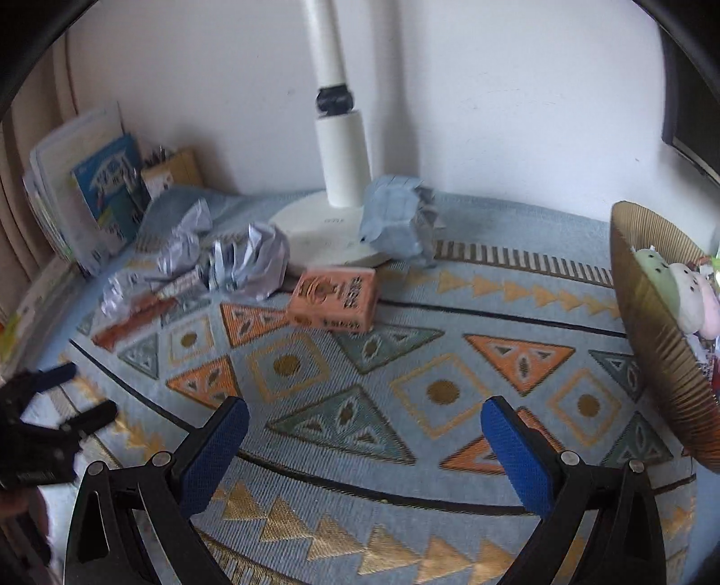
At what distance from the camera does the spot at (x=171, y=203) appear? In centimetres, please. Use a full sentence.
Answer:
The z-distance from the camera to the spot at (x=171, y=203) is 40.2 cm.
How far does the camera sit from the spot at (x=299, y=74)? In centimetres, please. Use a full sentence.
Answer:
The spot at (x=299, y=74) has a depth from the camera of 30.7 cm.
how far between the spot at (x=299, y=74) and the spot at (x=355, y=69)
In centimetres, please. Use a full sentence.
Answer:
Taking depth into account, the spot at (x=299, y=74) and the spot at (x=355, y=69) are 9.4 cm apart.
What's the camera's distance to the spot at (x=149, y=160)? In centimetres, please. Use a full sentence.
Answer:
The distance from the camera to the spot at (x=149, y=160) is 39.6 cm.
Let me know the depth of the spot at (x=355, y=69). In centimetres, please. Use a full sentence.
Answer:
The estimated depth of the spot at (x=355, y=69) from the camera is 28.2 cm.
